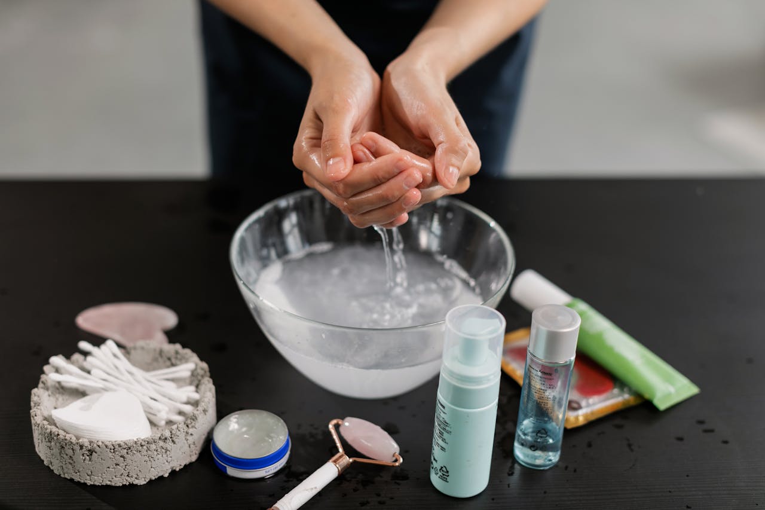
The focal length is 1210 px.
gripper opening for the mint green pump bottle at (467,400) - 40 millimetres
depth to the mint green pump bottle at (467,400) - 803 millimetres
true width of the clear glass bottle at (545,386) - 31 millimetres
the clear glass bottle at (545,386) real-world length - 115 millimetres
